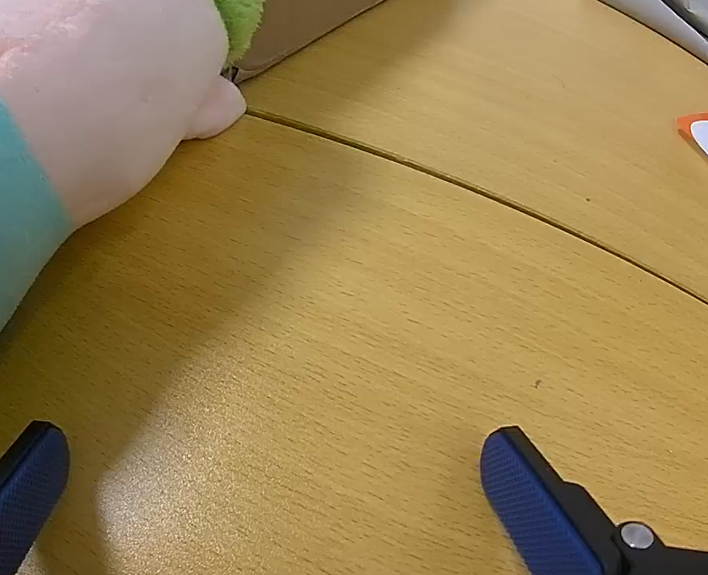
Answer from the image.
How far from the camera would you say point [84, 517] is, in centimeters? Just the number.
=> 9.5
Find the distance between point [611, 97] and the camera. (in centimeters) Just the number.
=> 25.4
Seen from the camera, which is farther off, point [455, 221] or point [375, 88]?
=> point [375, 88]
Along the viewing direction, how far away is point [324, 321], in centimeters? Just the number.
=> 13.8
